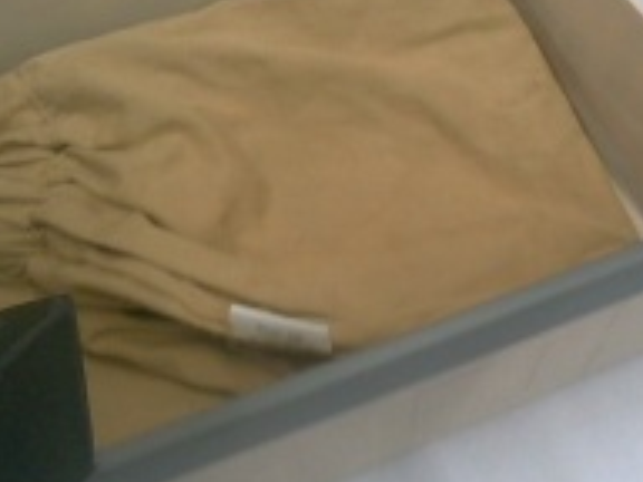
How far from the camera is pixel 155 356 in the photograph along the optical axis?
0.705 ft

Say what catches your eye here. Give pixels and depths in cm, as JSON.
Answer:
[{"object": "cloth", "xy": [309, 162], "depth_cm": 24.1}, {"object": "basket", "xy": [607, 269], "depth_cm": 14.0}]

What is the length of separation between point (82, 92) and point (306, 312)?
0.106 metres

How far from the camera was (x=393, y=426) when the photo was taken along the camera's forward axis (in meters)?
0.177

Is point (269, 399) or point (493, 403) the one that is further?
point (493, 403)

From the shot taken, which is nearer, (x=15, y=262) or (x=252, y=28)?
(x=15, y=262)

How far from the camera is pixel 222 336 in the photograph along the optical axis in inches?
7.73

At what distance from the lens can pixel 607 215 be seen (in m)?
0.230

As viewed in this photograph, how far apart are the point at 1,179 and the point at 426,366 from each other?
0.148 meters

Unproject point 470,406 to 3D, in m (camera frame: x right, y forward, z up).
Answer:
(0.040, 0.189, -0.044)

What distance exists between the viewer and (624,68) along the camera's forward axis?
244 mm

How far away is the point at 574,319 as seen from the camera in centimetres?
14.6

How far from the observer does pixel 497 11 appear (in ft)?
0.893

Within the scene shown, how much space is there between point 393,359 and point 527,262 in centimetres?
10.2

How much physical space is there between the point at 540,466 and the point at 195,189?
0.428 feet

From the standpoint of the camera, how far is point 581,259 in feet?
0.727

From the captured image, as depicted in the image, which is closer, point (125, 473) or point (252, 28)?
point (125, 473)

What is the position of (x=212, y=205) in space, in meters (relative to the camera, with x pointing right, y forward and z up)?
(-0.032, 0.223, 0.010)
